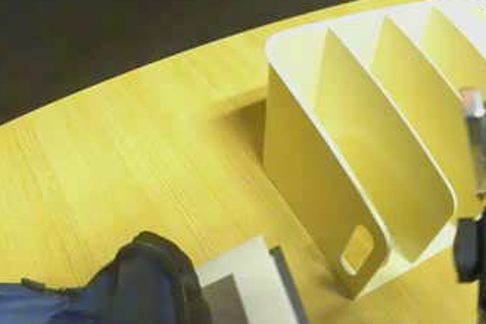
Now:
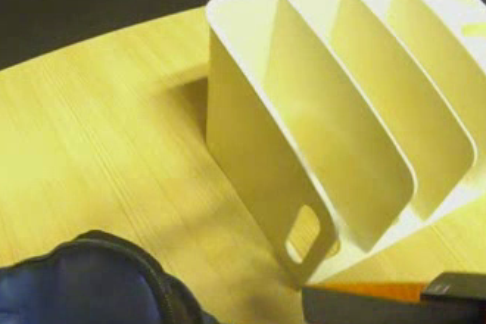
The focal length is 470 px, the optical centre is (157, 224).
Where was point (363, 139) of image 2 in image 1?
[405, 160]
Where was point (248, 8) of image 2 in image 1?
[299, 42]
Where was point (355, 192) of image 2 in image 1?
[402, 209]
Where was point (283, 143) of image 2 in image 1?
[336, 166]
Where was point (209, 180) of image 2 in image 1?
[268, 201]
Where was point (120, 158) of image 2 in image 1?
[184, 181]
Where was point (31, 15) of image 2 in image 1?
[92, 46]
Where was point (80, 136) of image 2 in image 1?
[145, 160]
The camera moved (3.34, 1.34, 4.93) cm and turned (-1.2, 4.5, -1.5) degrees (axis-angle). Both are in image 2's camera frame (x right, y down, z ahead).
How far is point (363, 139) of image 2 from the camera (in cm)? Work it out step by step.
In image 1: (405, 160)
Lens distortion: too large to triangulate
Estimated depth ≈ 39.3 cm
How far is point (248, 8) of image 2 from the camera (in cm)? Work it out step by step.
In image 1: (299, 42)
Lens distortion: too large to triangulate
Estimated depth ≈ 41.2 cm
